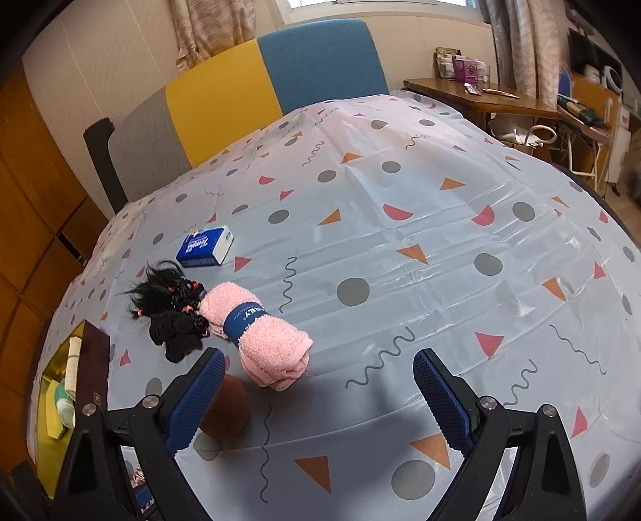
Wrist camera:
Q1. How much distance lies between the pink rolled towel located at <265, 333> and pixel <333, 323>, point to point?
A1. Close to 6.1 cm.

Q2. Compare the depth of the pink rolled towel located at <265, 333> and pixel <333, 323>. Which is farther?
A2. The farther one is pixel <333, 323>.

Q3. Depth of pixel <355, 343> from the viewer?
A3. Maybe 19.5 cm.

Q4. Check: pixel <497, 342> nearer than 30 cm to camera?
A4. Yes.

